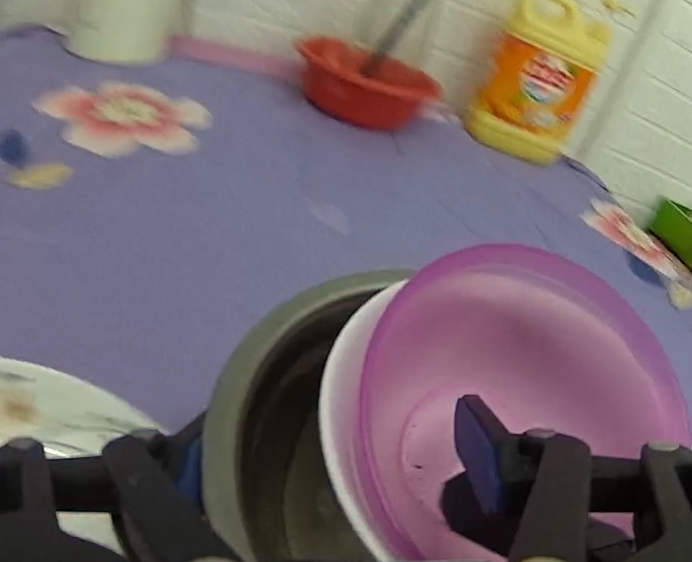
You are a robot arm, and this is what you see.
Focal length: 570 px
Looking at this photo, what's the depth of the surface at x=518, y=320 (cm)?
Approximately 16.1 cm.
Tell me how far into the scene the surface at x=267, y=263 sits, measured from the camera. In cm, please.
The depth is 37.0 cm.
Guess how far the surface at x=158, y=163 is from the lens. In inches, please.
It's 16.7 in away.
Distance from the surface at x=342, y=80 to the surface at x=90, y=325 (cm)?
Around 41.7 cm.
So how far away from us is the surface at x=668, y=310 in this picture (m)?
About 0.517 m from the camera.
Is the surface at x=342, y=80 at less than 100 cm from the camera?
yes
